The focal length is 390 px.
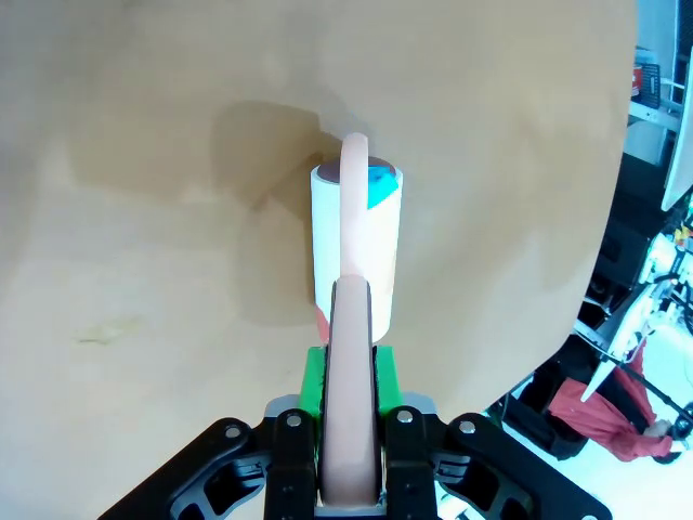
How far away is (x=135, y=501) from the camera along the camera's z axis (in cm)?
6.8

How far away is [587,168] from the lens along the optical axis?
0.393 m

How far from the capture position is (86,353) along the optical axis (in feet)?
0.587

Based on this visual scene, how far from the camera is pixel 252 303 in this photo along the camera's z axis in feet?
0.746

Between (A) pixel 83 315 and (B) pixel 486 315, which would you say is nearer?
(A) pixel 83 315

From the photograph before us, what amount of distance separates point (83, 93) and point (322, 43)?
0.382 ft

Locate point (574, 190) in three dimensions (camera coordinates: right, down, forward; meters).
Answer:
(0.263, -0.087, 0.394)

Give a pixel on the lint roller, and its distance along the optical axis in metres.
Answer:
[355,244], 0.160 metres

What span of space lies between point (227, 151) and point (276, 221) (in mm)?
49

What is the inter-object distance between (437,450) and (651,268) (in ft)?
5.295

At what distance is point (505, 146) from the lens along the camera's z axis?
290mm

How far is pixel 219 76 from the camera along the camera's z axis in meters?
0.158

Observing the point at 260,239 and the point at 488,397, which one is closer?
the point at 260,239

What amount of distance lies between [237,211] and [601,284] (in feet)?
8.619

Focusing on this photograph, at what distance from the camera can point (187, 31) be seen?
14.1 centimetres

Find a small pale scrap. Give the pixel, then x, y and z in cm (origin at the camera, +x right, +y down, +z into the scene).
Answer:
[108, 328], at (-12.7, 3.4, 18.1)

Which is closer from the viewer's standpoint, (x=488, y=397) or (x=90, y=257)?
(x=90, y=257)

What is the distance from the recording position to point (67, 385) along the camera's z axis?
0.178 meters

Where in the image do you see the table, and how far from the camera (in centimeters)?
[164, 107], 15.2 centimeters

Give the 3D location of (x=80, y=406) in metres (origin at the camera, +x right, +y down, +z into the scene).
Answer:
(-0.161, 0.086, 0.189)
